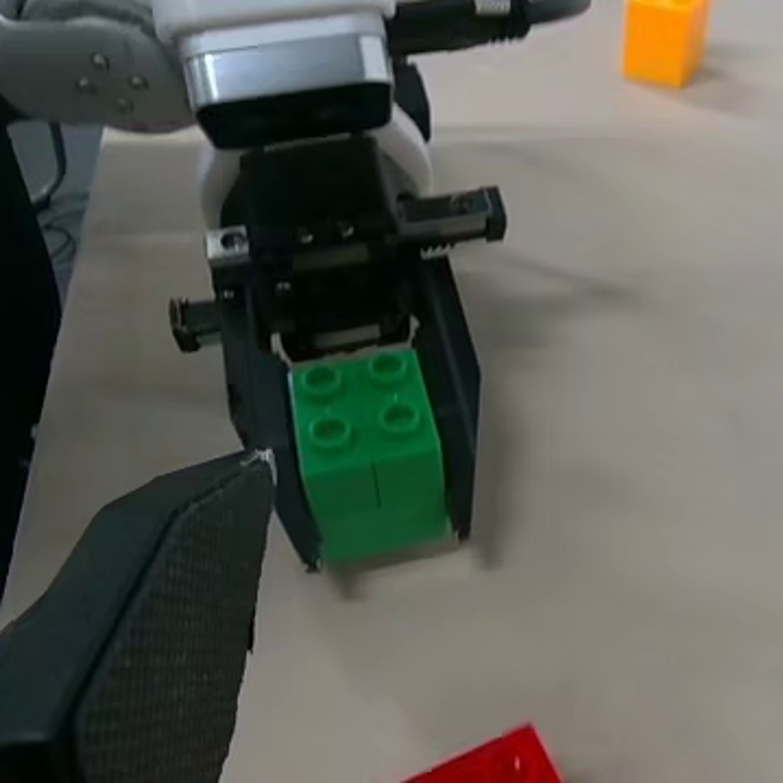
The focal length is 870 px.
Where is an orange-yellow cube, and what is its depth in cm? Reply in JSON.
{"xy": [668, 5], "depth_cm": 36.7}
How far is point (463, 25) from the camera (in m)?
0.228
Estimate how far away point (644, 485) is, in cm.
22.7
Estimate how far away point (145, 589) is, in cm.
6.7
